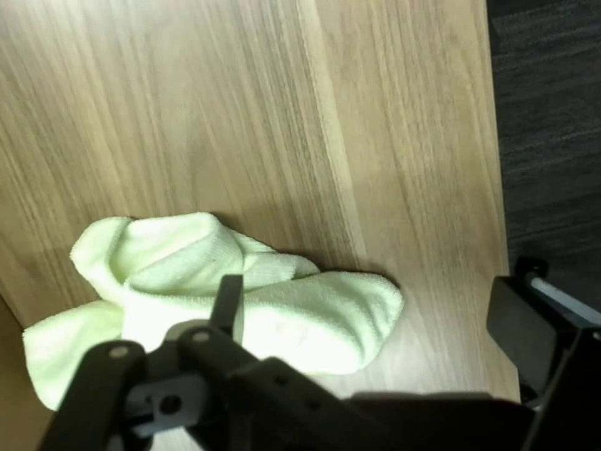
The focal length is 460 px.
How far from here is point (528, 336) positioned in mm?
139

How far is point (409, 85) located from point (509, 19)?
845 mm

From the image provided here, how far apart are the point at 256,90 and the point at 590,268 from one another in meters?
1.209

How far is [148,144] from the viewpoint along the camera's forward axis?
1.072 ft

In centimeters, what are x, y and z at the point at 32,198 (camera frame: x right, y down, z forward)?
(-20.2, -2.0, 33.8)

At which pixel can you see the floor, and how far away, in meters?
(586,124), 1.085 meters

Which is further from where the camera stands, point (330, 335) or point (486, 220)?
point (486, 220)

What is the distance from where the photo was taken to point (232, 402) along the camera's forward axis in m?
0.093

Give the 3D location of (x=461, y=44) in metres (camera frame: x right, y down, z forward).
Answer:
(0.107, -0.120, 0.311)

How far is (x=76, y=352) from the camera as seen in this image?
32.5cm

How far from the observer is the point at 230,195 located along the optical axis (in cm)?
34.2

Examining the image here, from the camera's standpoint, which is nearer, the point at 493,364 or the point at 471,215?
the point at 471,215

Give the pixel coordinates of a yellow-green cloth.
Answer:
(305, 338)

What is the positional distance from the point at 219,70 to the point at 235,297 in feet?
0.711

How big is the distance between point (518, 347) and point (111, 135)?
0.289 meters

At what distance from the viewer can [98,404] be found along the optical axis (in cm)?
8.8

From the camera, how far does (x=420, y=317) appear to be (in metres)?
0.384

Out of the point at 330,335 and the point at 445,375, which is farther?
the point at 445,375

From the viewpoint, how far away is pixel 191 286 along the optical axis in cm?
31.5
